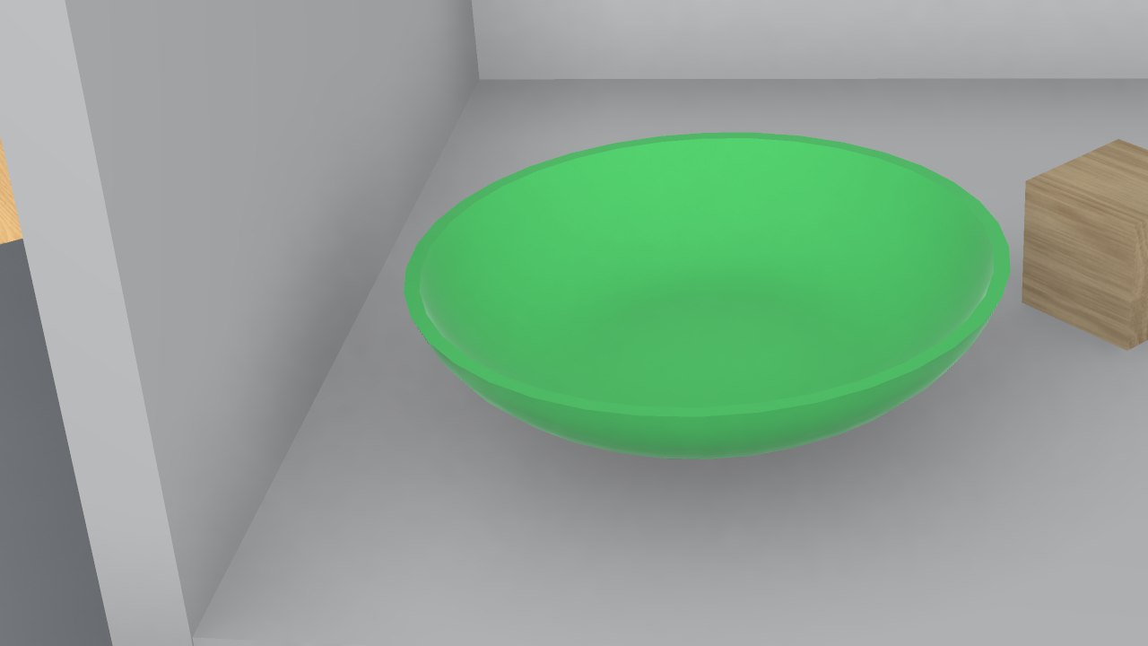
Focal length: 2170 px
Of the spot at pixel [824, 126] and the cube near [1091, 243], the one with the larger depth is the spot at pixel [824, 126].
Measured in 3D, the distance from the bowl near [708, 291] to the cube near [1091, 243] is 7.8 cm.
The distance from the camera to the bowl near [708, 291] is 44.8 cm.
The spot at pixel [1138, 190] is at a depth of 42.1 cm.
